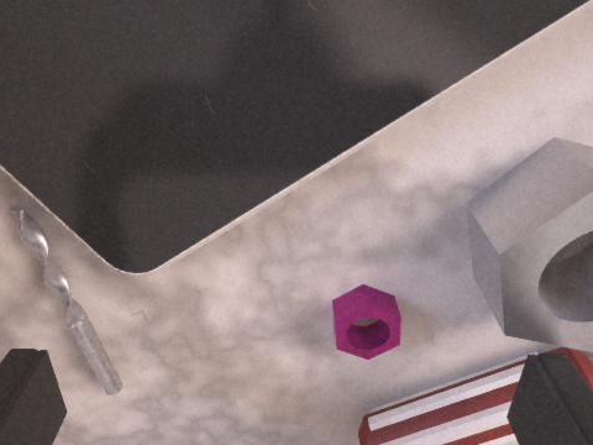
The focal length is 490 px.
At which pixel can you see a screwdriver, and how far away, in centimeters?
(492, 391), 13.2 centimeters

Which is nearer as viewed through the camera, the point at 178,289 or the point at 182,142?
the point at 182,142

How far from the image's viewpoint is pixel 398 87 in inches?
3.59

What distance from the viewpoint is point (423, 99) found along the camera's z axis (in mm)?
93

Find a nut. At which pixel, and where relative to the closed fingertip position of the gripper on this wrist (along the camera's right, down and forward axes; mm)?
[591,278], offset (70, -24, 1)

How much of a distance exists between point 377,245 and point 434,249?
1.4 centimetres

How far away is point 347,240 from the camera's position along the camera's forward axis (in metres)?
0.12

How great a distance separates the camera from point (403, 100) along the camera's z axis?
0.09 meters

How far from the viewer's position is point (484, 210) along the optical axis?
0.11 metres

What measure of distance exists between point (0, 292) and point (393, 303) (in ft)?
0.33

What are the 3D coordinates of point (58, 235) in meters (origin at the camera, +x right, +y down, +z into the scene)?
(-0.056, 0.003, 0.116)

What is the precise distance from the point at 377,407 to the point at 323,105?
98mm

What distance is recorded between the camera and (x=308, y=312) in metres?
0.13

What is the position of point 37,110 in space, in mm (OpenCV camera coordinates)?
(-49, -21, 91)

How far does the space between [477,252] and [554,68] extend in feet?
0.14

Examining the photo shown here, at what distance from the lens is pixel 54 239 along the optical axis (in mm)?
116

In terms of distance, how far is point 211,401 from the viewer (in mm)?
148

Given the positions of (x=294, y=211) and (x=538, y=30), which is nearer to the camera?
(x=538, y=30)
